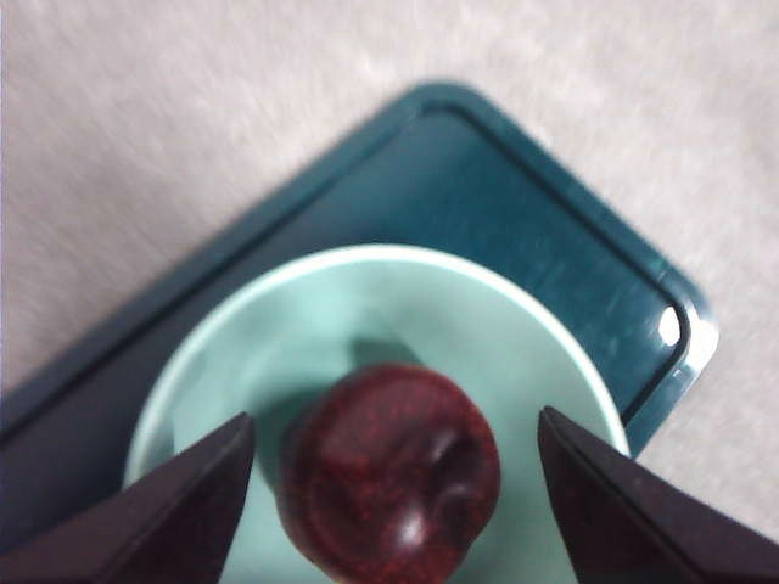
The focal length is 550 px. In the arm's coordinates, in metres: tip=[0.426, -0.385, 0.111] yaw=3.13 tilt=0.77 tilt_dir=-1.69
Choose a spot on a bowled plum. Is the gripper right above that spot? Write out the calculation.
Bowled plum: at (390, 472)
Going straight down, the gripper lands at: (396, 436)
Offset right in the picture: about -0.002 m
Offset up in the picture: about -0.009 m
Picture right, in the arm's axes = (cos(yaw), sin(yaw)) = (cos(3.13), sin(3.13)) = (-1.000, 0.012)
Picture up, in the arm's axes = (-sin(yaw), cos(yaw)) = (-0.012, -1.000)
Move = offset right * picture right + offset up * picture up = -0.002 * (-1.000, 0.012) + (-0.009) * (-0.012, -1.000) = (0.002, 0.009) m
New position = tip + move = (0.426, -0.385) + (0.002, 0.009) = (0.428, -0.376) m
Distance to move = sqrt(0.002^2 + 0.009^2) = 0.009 m
Lined up (within 0.02 m)? 0.009 < 0.02, so yes
